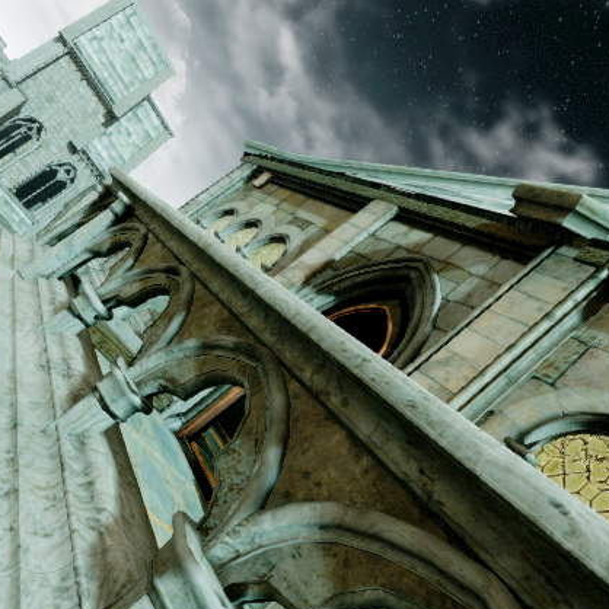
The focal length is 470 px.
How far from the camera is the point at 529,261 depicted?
4.79 metres

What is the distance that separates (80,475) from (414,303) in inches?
159

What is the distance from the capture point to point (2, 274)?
3.25 m

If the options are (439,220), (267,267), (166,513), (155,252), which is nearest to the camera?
(155,252)

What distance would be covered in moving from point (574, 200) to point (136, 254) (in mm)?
3605

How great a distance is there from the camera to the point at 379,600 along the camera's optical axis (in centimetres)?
104

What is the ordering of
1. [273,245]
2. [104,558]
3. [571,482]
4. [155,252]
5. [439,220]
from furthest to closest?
[571,482] > [273,245] > [439,220] > [155,252] > [104,558]

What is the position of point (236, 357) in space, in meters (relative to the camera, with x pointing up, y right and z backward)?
(-0.21, -0.27, -1.81)

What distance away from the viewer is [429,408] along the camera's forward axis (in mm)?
1156

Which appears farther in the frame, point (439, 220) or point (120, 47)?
point (120, 47)

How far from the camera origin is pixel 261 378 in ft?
5.46

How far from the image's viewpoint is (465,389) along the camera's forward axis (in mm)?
3843

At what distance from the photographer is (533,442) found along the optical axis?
3588 mm

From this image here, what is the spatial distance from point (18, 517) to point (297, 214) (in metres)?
6.56

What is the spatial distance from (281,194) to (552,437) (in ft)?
19.9

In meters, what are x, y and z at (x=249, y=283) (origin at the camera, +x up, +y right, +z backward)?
(0.09, -0.23, -1.89)

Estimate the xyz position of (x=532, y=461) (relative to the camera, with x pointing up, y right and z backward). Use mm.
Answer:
(-1119, 1608, -3489)

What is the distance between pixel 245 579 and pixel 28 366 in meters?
1.76

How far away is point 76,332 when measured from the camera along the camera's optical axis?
2704 millimetres

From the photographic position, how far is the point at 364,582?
1.07 metres

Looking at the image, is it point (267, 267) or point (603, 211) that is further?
point (267, 267)

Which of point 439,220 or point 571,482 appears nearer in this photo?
point 439,220

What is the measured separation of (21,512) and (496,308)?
399 cm
